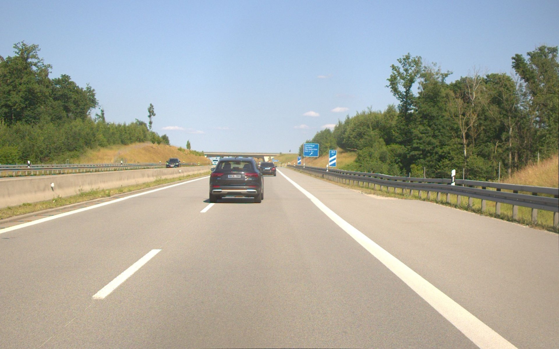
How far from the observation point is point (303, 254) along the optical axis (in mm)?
16458

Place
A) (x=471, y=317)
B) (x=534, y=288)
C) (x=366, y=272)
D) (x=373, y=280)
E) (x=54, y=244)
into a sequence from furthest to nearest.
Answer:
(x=54, y=244) > (x=366, y=272) > (x=373, y=280) > (x=534, y=288) > (x=471, y=317)

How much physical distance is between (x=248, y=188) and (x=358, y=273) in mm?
18692

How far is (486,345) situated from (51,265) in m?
7.71

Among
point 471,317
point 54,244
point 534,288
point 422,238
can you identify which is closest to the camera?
point 471,317

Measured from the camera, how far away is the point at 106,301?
10.7 metres

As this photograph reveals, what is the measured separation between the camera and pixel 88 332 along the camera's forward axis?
883 cm

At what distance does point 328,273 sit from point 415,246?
463cm

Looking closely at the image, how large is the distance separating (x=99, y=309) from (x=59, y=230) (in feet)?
37.0

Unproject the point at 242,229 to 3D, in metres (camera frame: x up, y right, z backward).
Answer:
(-1.29, -0.79, -21.99)

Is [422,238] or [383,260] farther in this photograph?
[422,238]

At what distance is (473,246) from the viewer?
17.8 metres

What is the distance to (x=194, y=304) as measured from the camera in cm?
1056

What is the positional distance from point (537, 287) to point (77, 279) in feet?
18.7

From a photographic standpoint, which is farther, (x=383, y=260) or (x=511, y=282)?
(x=383, y=260)

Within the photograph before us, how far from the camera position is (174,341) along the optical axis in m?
8.45

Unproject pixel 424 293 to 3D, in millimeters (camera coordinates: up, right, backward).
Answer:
(-1413, 1697, -11522)

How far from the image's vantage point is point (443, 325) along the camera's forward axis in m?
9.42

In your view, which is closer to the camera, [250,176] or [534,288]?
[534,288]

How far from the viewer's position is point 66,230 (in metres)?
21.1

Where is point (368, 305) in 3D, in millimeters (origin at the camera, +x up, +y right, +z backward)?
(-1422, 965, -10588)

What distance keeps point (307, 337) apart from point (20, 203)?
20969 millimetres

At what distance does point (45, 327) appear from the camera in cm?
903
